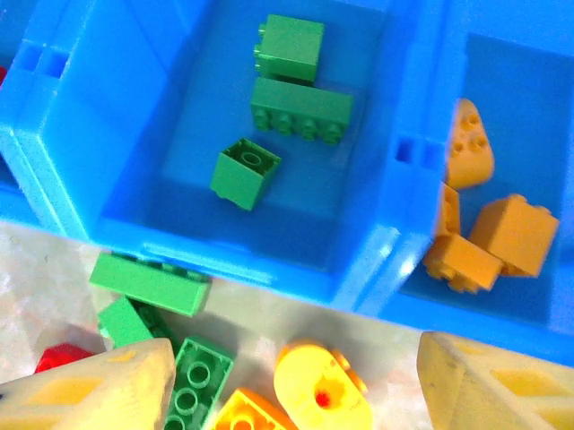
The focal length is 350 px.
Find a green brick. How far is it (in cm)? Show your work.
Pixel: (311, 112)
Endpoints: (251, 101), (349, 121)
Apparent size = √((349 - 251)² + (121 - 101)²) = 100 px
Real size ≈ 6.3 cm
Depth = focal length · real size / apparent size = 350 · 6.3 / 100 = 22.1 cm
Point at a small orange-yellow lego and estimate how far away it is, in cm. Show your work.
Pixel: (319, 390)
Endpoints: (273, 386), (364, 386)
Apparent size = 364 - 273 = 91 px
Real size ≈ 5.2 cm
Depth = focal length · real size / apparent size = 350 · 5.2 / 91 = 20.0 cm
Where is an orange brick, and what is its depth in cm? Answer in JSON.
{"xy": [515, 230], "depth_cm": 20.7}
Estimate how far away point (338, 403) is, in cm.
19.2
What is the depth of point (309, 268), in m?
0.232
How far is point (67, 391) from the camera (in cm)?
7.1
